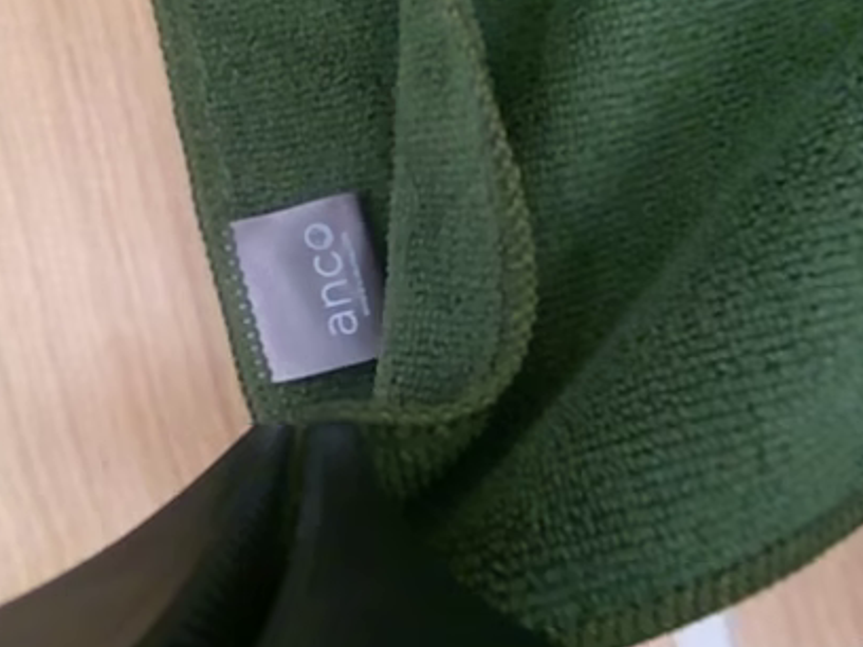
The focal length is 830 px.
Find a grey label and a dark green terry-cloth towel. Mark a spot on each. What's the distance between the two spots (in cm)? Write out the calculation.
Grey label: pixel (305, 256), depth ≈ 15.8 cm
Dark green terry-cloth towel: pixel (663, 43), depth ≈ 17.3 cm
Offset in the image plane ≈ 8.6 cm
Depth offset = 17.3 − 15.8 = 1.5 cm
Total distance = √(offset in the image plane² + depth offset²) = √(8.6² + 1.5²) = 8.7 cm
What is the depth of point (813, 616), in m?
0.17
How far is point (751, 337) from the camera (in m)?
0.15
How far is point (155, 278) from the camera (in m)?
0.16
